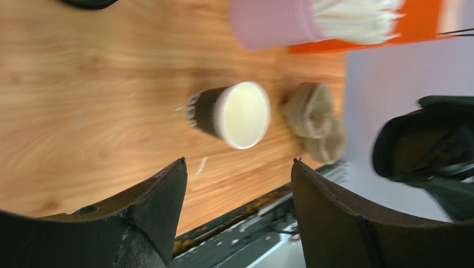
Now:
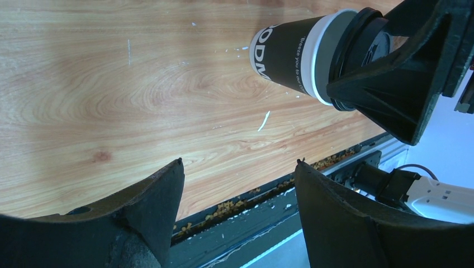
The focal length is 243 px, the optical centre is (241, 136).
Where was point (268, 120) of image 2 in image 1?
[206, 164]
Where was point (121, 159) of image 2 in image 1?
[70, 206]
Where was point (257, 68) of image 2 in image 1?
[191, 123]
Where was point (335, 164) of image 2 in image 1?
[275, 200]
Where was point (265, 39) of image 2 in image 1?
[195, 101]
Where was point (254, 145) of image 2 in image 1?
[195, 186]
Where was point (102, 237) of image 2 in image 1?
on the gripper
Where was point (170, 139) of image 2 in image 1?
[115, 187]
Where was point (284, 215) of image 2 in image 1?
[231, 251]
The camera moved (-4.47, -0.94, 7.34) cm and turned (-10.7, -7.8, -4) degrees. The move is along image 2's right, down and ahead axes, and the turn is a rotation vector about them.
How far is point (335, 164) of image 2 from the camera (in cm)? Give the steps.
In image 1: (275, 200)
Lens distortion: small
With the camera's turn undone = (275, 200) rotated by (10.7, 7.8, 4) degrees = (305, 158)
Shift in x = 305 − 335 = -30 px
Pixels from centre = 305 − 241 = 64 px
Depth = (focal length × move right − pixels from centre × move ahead) / shift = (243 × (-4.47) − 64 × 7.34) / (-30) = (-1086.21 − 469.76) / (-30) = -1555.97 / (-30) = 51.9 cm
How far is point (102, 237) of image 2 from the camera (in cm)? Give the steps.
In image 1: it moves with the camera, so can't triangulate
Estimated depth ≈ 5.9 cm
